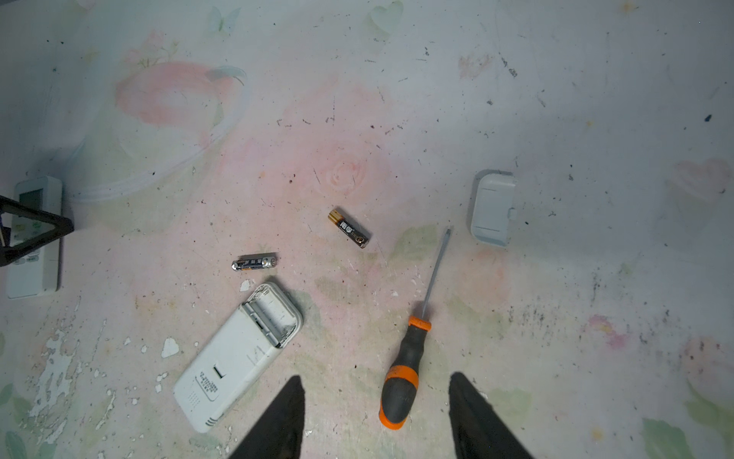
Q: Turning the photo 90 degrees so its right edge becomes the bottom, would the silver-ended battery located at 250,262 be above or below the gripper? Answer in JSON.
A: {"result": "above"}
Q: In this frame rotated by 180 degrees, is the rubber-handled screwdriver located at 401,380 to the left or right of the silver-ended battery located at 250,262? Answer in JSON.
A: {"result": "left"}
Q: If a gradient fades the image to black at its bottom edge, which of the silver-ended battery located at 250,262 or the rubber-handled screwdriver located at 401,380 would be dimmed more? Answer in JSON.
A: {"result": "the rubber-handled screwdriver"}
